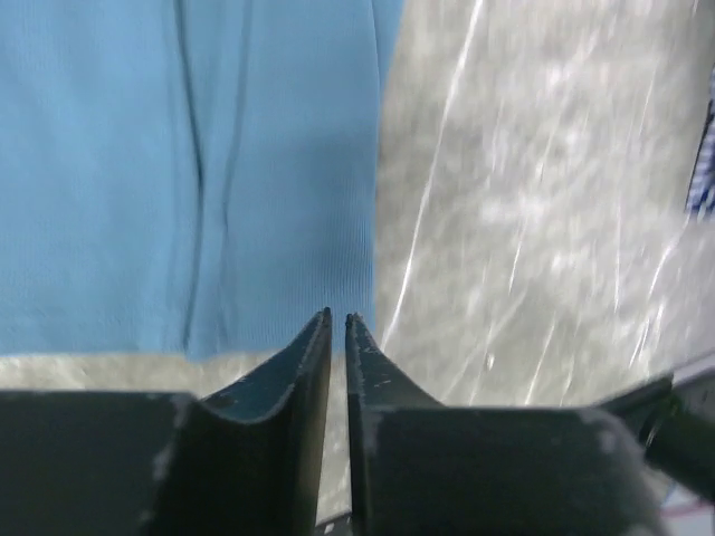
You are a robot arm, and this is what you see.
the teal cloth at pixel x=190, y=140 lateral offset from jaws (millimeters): 67 left
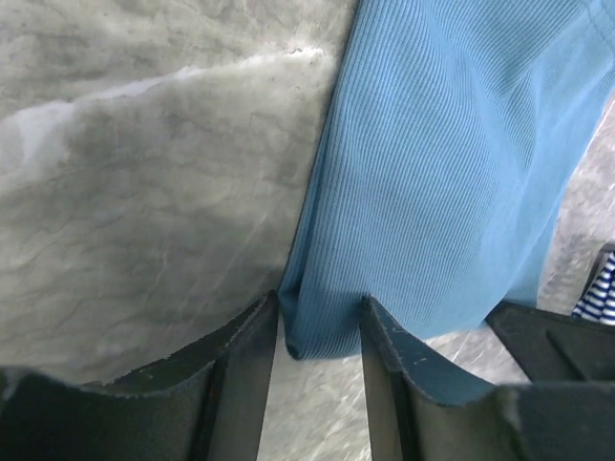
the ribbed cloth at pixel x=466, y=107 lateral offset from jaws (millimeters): 56 right
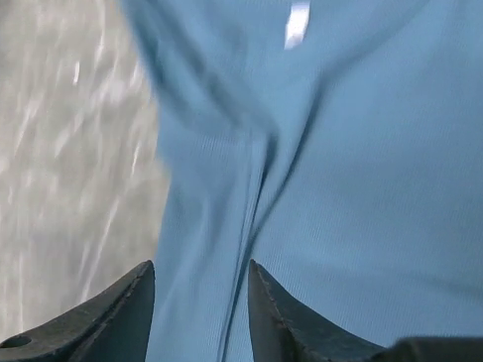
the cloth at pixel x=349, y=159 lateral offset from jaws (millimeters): 85 right
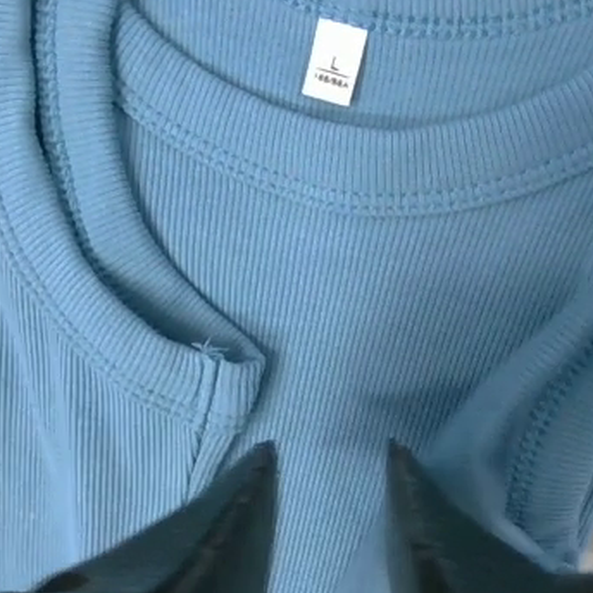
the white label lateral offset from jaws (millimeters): 1 right
